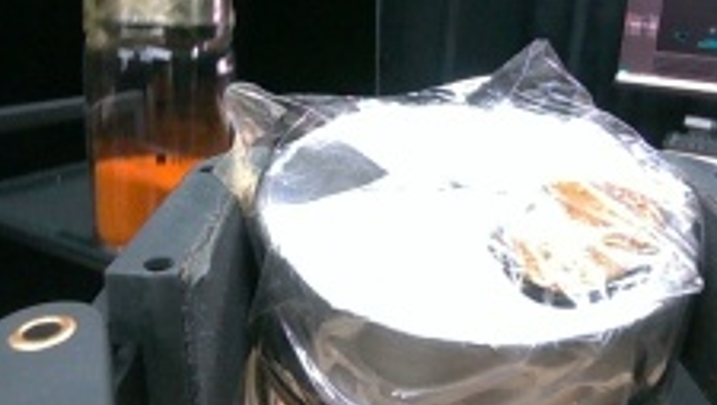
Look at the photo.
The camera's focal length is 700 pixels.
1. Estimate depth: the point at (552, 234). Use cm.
7.3 cm
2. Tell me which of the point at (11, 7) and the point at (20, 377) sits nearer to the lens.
the point at (20, 377)
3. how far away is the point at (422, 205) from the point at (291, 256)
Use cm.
1.5 cm
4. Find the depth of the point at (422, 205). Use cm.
7.7 cm
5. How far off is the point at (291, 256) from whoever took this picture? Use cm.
7.4 cm
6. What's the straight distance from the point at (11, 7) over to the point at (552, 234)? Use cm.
134.8 cm
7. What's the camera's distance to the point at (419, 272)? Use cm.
7.1 cm
